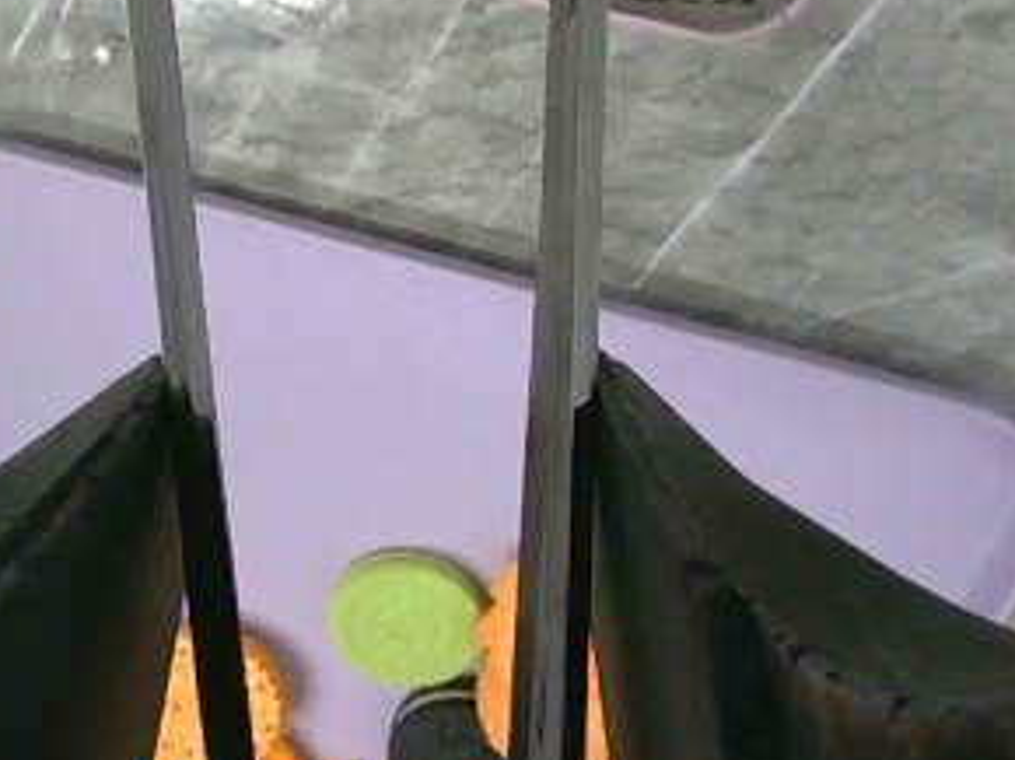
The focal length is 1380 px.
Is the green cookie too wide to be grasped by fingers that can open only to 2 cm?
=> Yes.
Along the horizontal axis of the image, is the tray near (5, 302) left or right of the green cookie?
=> Left.
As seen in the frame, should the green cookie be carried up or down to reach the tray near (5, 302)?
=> Up.
